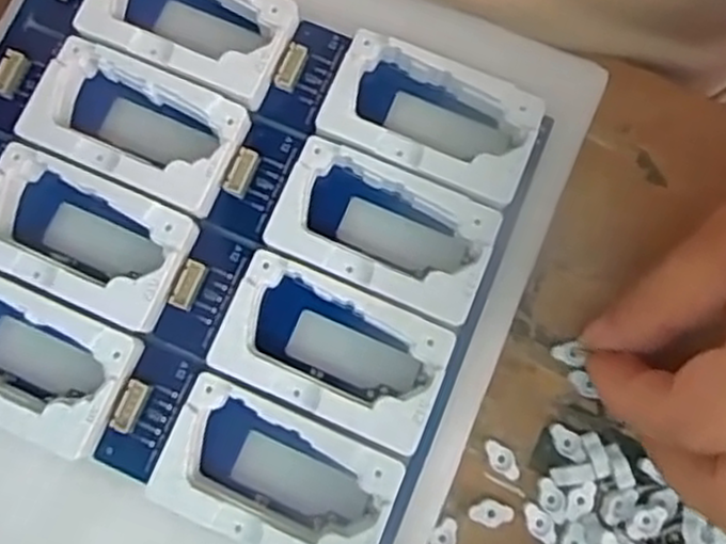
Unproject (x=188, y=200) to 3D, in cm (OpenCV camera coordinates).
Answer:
(-5.7, -2.4, 25.4)

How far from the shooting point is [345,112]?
26.1cm

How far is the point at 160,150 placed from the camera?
0.900 ft

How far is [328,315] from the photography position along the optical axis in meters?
0.27

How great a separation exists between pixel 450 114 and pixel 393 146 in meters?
0.03

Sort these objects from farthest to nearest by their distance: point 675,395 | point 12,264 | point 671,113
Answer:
1. point 671,113
2. point 12,264
3. point 675,395

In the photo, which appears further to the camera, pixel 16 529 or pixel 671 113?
pixel 671 113

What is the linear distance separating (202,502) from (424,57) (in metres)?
0.15

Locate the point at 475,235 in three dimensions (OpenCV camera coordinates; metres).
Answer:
(0.035, -0.013, 0.257)

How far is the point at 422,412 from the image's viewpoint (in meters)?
0.25

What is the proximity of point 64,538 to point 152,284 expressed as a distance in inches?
3.25

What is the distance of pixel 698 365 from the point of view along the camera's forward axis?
0.22 m

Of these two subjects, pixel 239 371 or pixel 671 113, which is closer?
pixel 239 371

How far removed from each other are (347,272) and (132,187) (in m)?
0.07

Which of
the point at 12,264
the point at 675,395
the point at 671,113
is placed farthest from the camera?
the point at 671,113

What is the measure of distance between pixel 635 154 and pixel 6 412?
0.23 m

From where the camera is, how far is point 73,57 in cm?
26.0

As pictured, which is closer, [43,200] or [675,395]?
[675,395]

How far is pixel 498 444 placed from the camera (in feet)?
0.90

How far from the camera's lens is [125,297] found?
0.25 metres

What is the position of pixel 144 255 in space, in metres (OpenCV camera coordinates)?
(-0.071, -0.007, 0.257)

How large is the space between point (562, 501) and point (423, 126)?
13.0 cm

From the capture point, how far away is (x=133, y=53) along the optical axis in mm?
258
